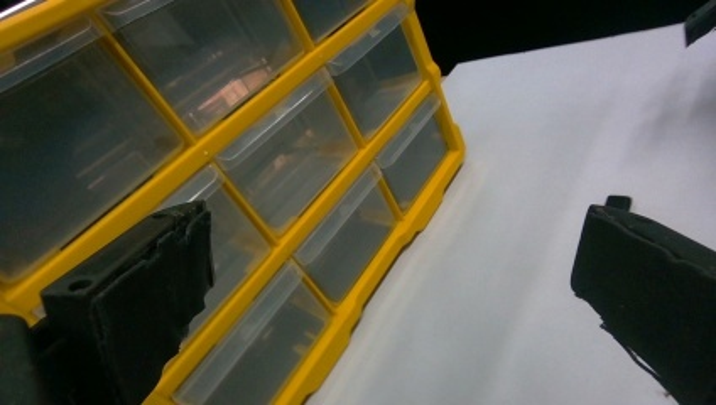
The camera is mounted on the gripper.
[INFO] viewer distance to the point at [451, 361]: 0.277 m
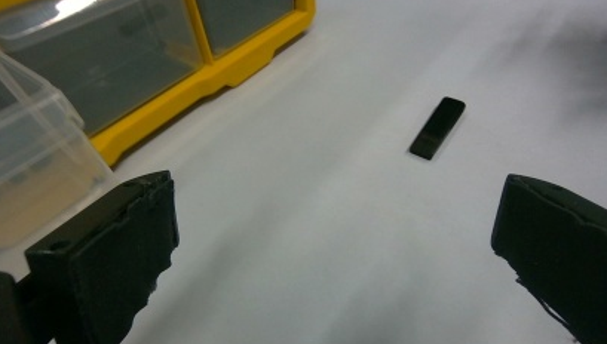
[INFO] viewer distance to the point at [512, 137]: 0.227 m
